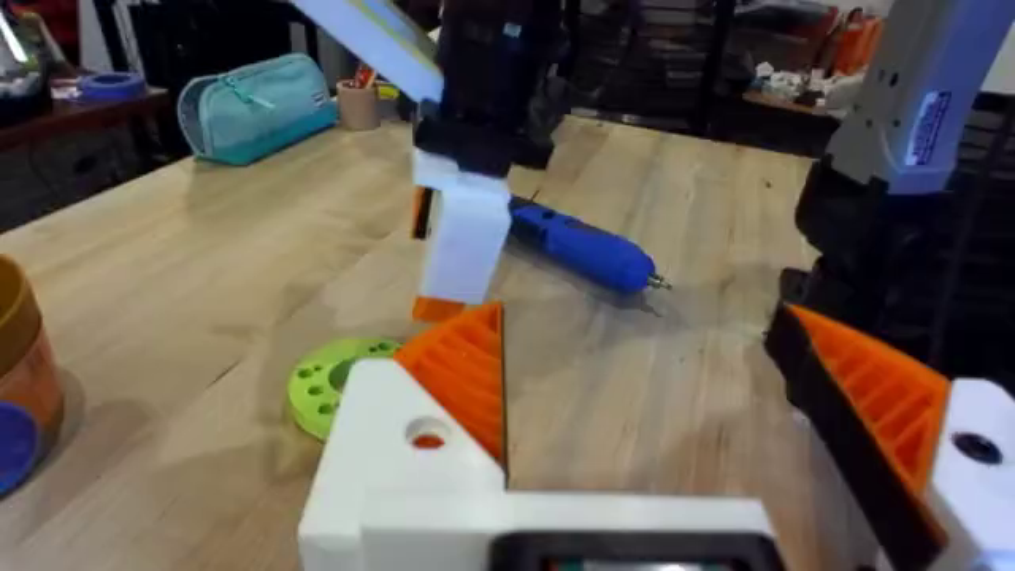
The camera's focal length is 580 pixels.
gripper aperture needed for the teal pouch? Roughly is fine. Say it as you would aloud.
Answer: Eleven centimetres.
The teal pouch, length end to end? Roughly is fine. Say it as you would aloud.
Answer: Twenty-one centimetres.
